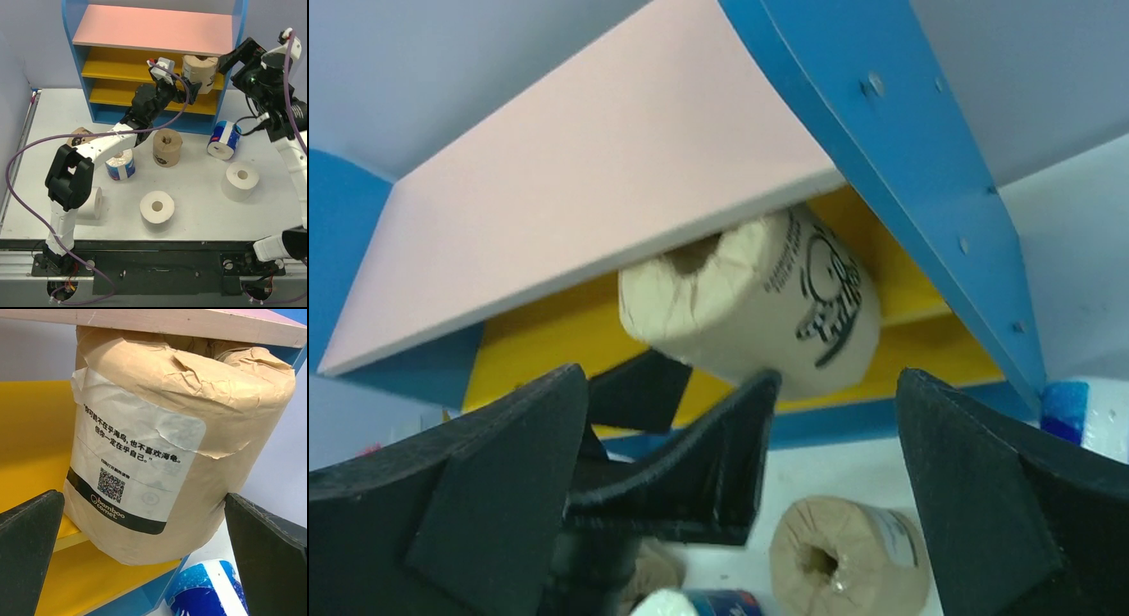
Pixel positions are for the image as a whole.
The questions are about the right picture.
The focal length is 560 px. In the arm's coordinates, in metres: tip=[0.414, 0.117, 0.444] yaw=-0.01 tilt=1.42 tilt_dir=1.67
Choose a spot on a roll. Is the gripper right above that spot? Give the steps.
Roll: pixel (756, 315)
Spot straight below the gripper: (1049, 538)
Error right in the image ≈ -0.044 m
Error up in the image ≈ 0.064 m
Image right, in the arm's axes = (cos(yaw), sin(yaw)) = (cos(-0.01), sin(-0.01)) = (1.000, -0.010)
Image up, in the arm's axes = (-sin(yaw), cos(yaw)) = (0.010, 1.000)
Move = error right × image right + error up × image up = -0.044 × (1.000, -0.010) + 0.064 × (0.010, 1.000) = (-0.043, 0.064) m
Target = tip + move = (0.414, 0.117) + (-0.043, 0.064) = (0.371, 0.181) m
Length of the move = √((-0.043)² + 0.064²) = 0.077 m
Lined up (within 0.02 m)? 0.077 ≥ 0.02, so no
